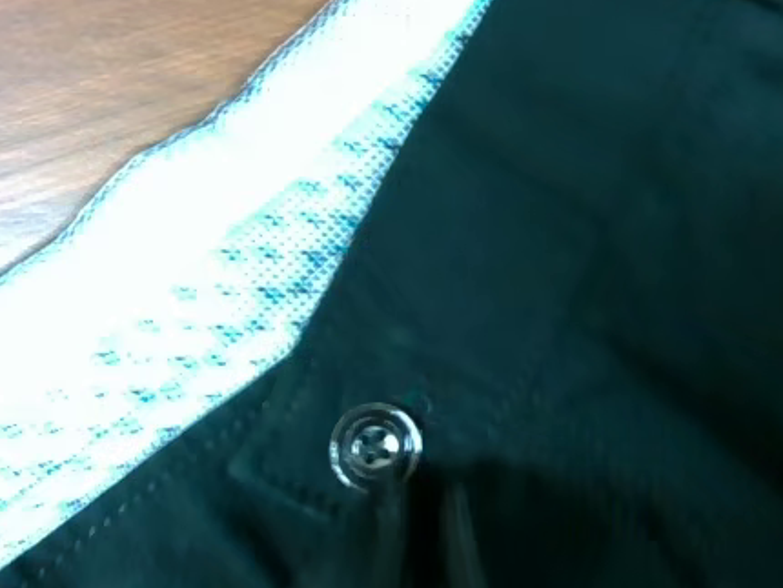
the fabric at pixel x=124, y=330 side relative to gripper (left/right): left
Up or down in image to aim the jaws at the fabric at pixel x=124, y=330: up
